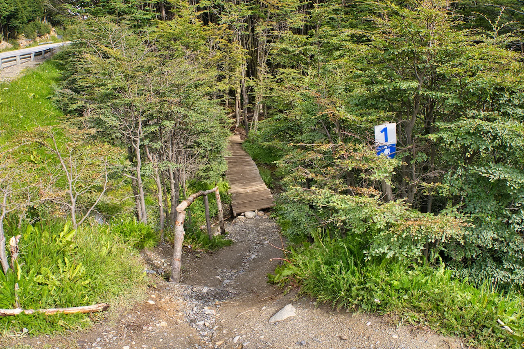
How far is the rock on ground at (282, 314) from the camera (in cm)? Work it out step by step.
Edges: (268, 320), (295, 310)
Actual size ≈ 30.2 cm
Size in pixels = √((295 - 268)² + (320 - 310)²) = 29 px
Focal length ≈ 310 px
Depth = focal length × actual size / size in pixels = 310 × 30.2 / 29 = 322.8 cm
